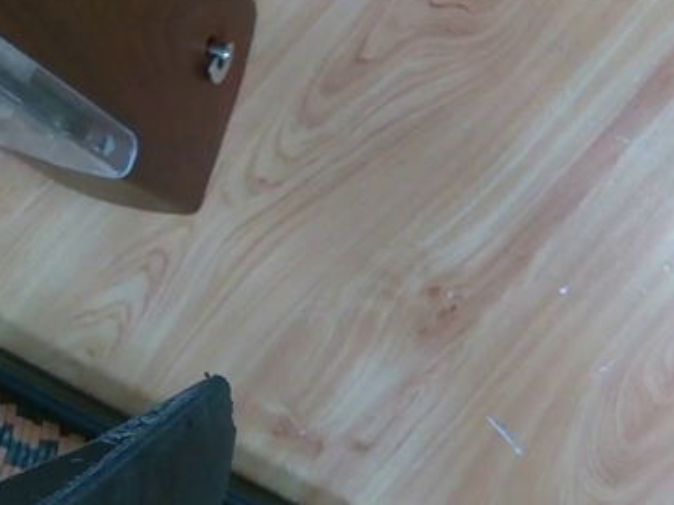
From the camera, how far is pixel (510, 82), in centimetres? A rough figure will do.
36

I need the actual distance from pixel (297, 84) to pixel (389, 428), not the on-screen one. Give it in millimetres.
161

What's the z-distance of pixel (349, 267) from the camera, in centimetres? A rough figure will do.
37

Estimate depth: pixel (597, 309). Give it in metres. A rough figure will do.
0.35

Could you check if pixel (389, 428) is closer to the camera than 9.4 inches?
No

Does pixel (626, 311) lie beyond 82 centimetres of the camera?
No

